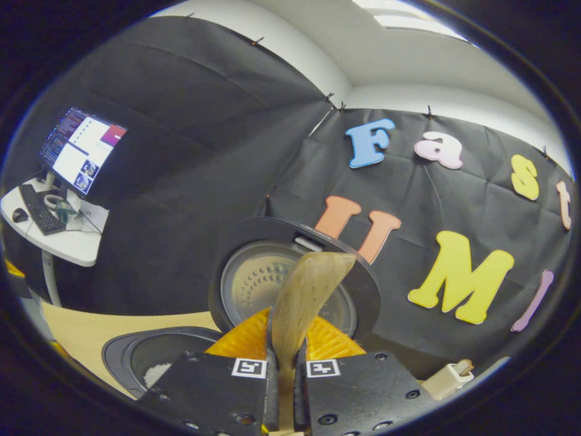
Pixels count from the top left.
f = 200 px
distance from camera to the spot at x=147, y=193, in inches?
31.2
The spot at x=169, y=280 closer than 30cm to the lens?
No
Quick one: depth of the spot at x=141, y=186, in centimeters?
77.9
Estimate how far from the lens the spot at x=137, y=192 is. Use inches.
30.1
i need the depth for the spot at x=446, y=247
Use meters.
0.517
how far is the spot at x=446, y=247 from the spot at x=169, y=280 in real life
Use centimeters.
116.0
